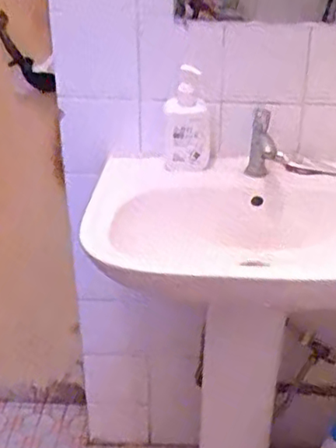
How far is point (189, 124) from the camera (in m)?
1.075
